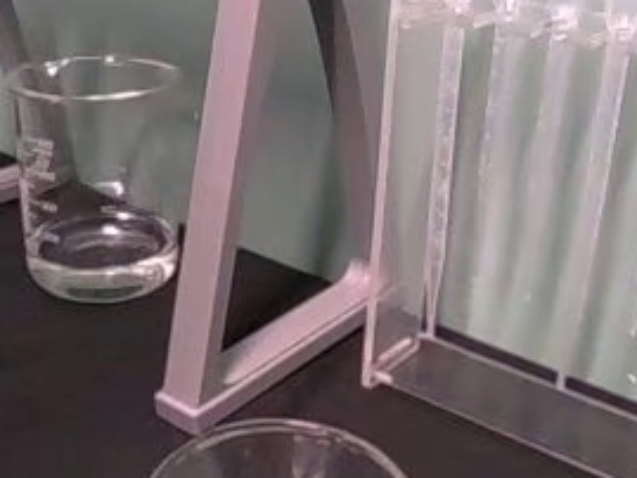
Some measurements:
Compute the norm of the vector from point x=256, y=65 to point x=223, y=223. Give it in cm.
roughly 6.5 centimeters
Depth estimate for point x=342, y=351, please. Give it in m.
roughly 0.467 meters
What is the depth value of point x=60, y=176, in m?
roughly 0.472 meters
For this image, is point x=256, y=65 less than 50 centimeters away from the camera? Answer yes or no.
yes
